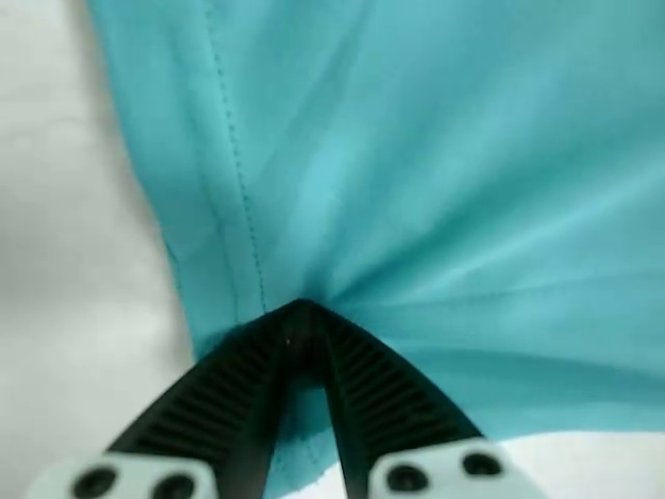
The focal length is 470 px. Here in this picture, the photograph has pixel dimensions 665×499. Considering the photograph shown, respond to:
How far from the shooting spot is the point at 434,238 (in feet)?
0.389

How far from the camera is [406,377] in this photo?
0.310 feet

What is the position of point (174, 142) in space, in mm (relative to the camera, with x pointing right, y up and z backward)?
(-34, 23, -101)

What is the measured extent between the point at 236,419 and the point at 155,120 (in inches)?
2.45

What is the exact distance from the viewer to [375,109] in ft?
0.341

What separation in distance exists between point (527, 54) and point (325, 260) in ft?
0.214

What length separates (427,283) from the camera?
4.90 inches

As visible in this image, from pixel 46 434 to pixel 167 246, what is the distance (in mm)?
72

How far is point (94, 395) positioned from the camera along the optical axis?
0.128m

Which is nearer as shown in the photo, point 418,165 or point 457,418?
point 457,418

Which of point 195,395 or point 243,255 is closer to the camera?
point 195,395

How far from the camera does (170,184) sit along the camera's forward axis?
104 millimetres

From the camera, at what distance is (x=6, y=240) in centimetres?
10.9

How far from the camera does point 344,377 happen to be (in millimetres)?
96

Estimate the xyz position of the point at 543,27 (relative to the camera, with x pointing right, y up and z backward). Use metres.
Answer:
(0.045, 0.047, -0.100)

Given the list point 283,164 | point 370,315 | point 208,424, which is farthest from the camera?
point 370,315

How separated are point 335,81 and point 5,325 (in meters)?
0.101

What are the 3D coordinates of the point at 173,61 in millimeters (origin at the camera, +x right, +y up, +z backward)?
(-32, 38, -95)

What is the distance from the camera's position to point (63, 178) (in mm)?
103

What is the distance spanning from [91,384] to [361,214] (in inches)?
3.36

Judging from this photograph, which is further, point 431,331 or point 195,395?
point 431,331

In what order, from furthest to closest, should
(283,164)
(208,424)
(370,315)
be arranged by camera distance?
(370,315)
(283,164)
(208,424)

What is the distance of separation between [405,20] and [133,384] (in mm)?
112
